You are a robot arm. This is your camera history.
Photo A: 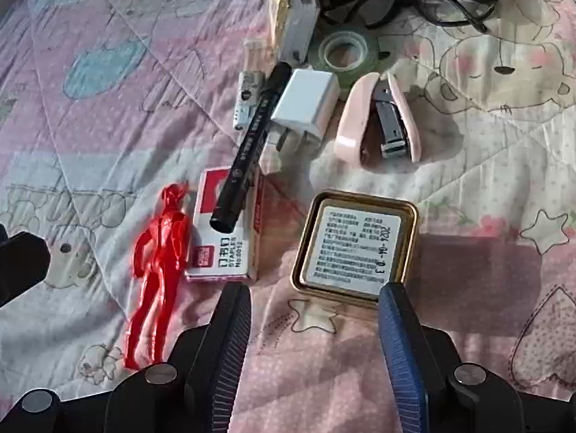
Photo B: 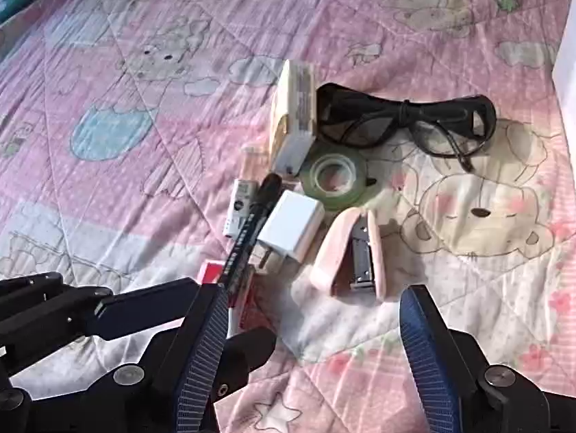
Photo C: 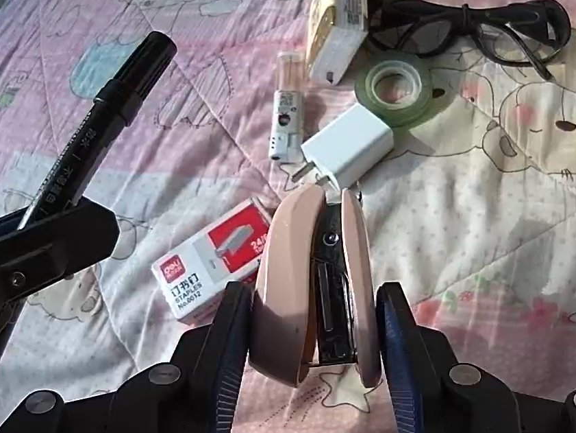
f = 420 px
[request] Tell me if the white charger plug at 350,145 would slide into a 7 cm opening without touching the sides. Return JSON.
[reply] {"value": true}
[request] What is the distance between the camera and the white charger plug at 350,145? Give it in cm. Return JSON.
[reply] {"value_cm": 22.2}
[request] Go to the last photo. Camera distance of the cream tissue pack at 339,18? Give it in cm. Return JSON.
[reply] {"value_cm": 22.5}
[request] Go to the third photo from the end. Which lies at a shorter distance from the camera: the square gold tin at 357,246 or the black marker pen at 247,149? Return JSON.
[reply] {"value": "square gold tin"}
